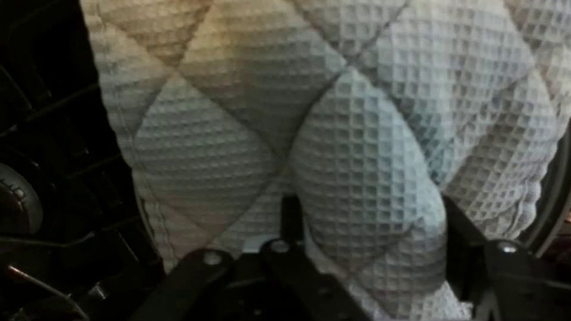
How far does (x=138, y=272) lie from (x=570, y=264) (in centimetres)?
36.6

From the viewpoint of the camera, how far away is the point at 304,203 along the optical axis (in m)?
0.145

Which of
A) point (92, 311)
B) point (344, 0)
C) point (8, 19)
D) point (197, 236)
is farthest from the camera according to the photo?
point (92, 311)

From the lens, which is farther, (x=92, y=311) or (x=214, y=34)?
(x=92, y=311)

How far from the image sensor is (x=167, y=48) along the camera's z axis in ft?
0.469

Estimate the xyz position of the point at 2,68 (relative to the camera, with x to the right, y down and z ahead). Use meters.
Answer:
(-0.218, -0.071, 0.342)

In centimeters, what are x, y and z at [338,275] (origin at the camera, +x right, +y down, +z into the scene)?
(1.8, 3.9, 14.7)

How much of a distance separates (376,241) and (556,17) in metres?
0.089

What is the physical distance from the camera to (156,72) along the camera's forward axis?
0.146 meters

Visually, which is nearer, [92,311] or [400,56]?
[400,56]

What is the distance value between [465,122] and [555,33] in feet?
0.124

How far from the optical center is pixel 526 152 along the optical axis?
0.155 meters

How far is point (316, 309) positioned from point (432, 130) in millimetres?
74

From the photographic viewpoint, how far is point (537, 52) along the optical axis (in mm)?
144

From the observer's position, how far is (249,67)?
134 mm

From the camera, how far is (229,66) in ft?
0.455

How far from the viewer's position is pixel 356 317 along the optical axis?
8.8 cm

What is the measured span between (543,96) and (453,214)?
0.049 metres

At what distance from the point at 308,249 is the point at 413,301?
0.039m

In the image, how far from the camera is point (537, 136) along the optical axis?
0.152 metres

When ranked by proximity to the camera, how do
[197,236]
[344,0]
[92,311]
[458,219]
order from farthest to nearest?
[92,311], [197,236], [458,219], [344,0]

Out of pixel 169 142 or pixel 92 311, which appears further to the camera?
pixel 92 311

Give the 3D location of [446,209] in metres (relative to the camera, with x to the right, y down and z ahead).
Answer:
(0.056, 0.017, 0.152)
